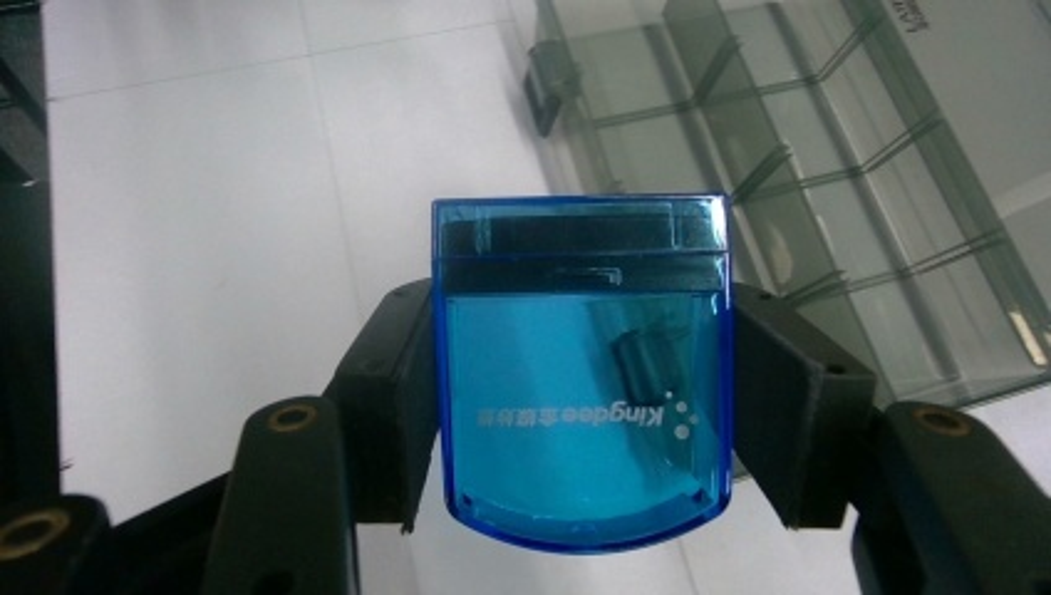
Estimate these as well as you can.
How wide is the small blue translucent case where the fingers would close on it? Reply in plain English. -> Roughly 4.4 cm.
